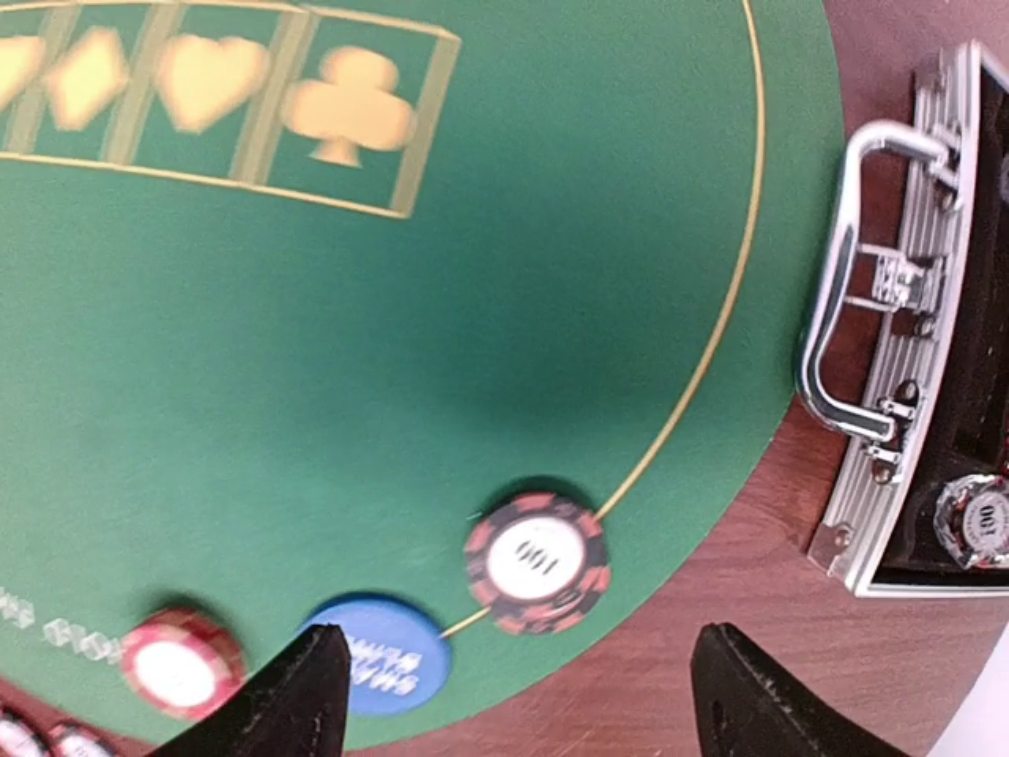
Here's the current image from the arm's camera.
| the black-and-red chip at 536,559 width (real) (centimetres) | 4.2 |
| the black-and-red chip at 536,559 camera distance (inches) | 5.9 |
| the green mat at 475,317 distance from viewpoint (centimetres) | 14.3 |
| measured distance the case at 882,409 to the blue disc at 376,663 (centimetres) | 18.0 |
